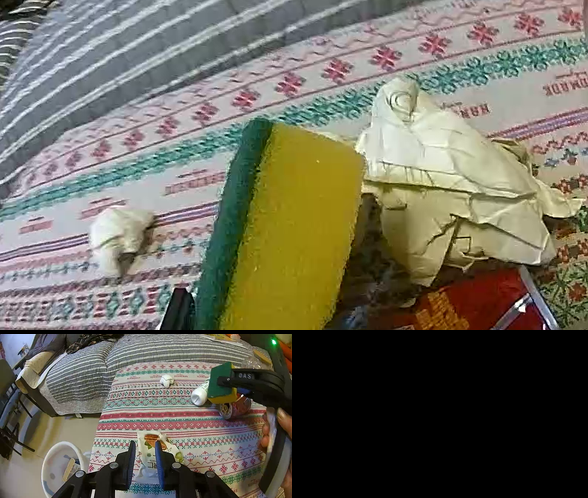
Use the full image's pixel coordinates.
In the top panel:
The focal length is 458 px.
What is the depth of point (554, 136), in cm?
17.0
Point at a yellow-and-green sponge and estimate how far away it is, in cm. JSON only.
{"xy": [272, 285], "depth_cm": 9.8}
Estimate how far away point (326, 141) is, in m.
0.103
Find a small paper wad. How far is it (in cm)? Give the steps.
Position in the image: (119, 231)
Edges: (100, 268), (131, 206)
Size in the image = sqrt((131 - 100)^2 + (268 - 206)^2) = 69 px
Actual size ≈ 3.9 cm
Depth = focal length * actual size / size in the image = 458 * 3.9 / 69 = 25.9 cm
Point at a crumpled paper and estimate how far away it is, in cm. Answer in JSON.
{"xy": [452, 190], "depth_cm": 11.9}
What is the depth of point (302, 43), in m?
0.271
